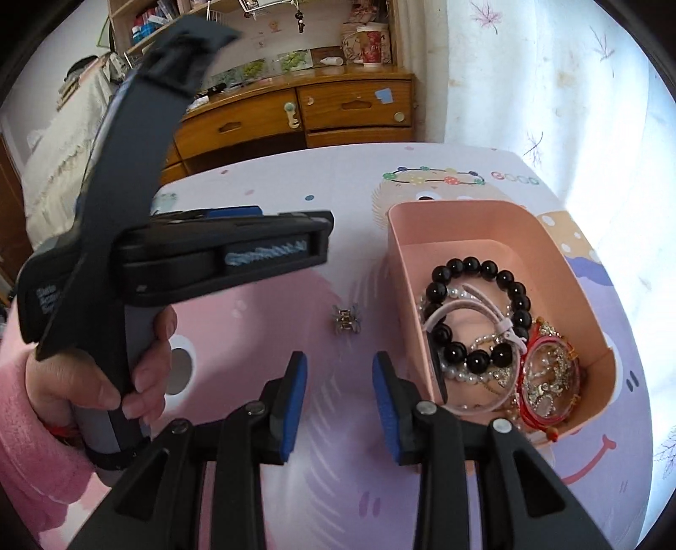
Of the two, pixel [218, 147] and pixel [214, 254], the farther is pixel [218, 147].
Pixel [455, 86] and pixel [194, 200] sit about 48.1 centimetres from each other.
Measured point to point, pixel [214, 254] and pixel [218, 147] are 91.5 centimetres apart.
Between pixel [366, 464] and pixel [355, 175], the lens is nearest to pixel [366, 464].
